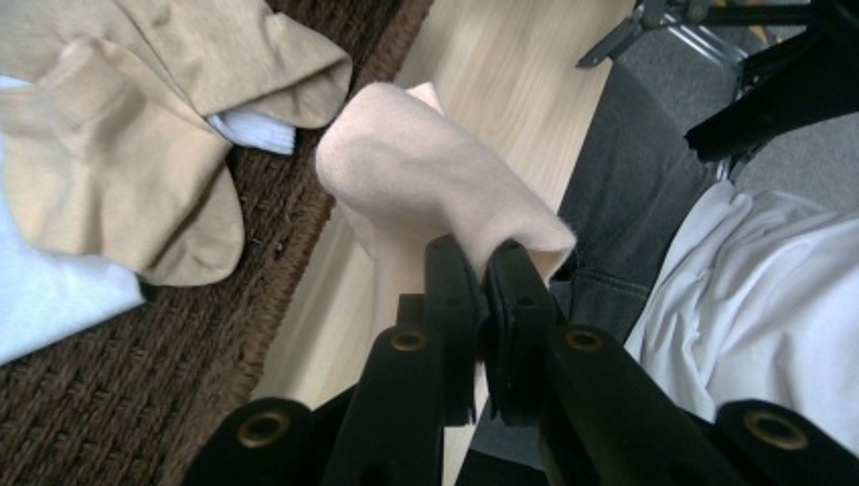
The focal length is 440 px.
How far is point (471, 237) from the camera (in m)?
0.105
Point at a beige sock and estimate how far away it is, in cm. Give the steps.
Location: (120, 191)
Edges: (111, 44), (128, 266)
Apparent size = √((128 − 111)² + (266 − 44)²) = 223 px
True size ≈ 10.6 cm
Depth = focal length × true size / apparent size = 440 × 10.6 / 223 = 20.9 cm
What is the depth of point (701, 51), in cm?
124.5
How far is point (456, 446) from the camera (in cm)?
28.9
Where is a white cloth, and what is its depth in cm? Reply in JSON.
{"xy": [744, 335], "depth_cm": 34.5}
